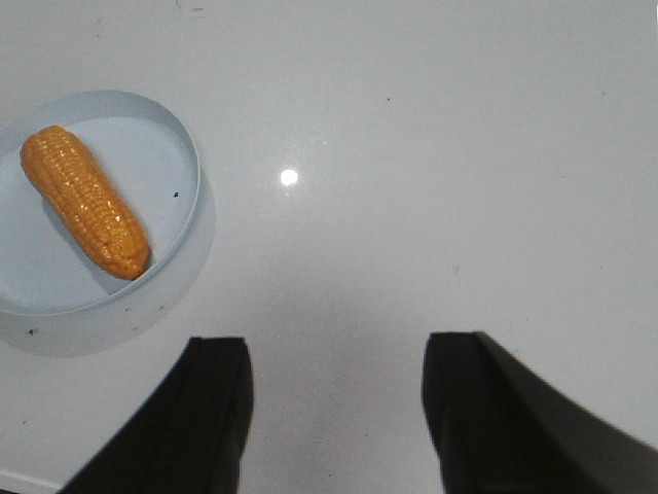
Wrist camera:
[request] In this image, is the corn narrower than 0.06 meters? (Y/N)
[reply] Y
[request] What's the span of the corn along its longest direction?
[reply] Measured along its longest side, the corn is about 0.127 meters.
